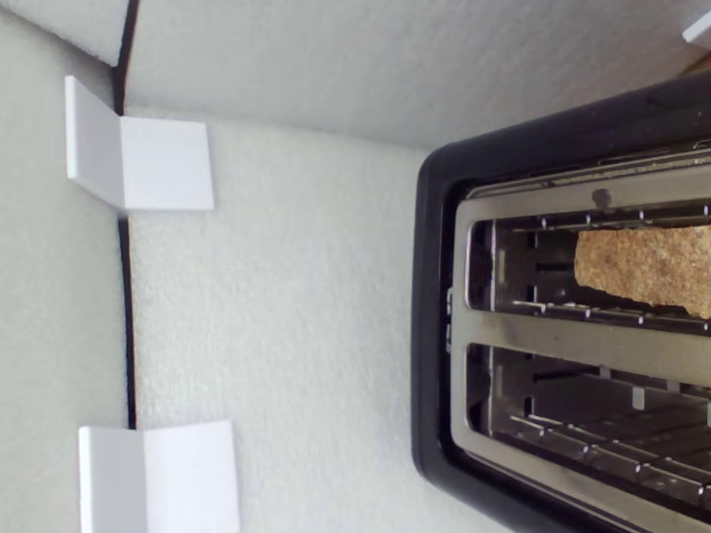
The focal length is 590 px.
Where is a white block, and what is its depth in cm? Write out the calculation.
Location: (139, 158)
Endpoints: (66, 144), (207, 142)
Span in pixels = √((207 - 66)² + (144 - 142)²) = 141 px
Real span ≈ 10.2 cm
Distance = focal length × real span / span in pixels = 590 × 10.2 / 141 = 42.7 cm
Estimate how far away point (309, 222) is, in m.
0.491
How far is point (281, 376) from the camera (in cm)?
43.4
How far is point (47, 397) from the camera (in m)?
0.322
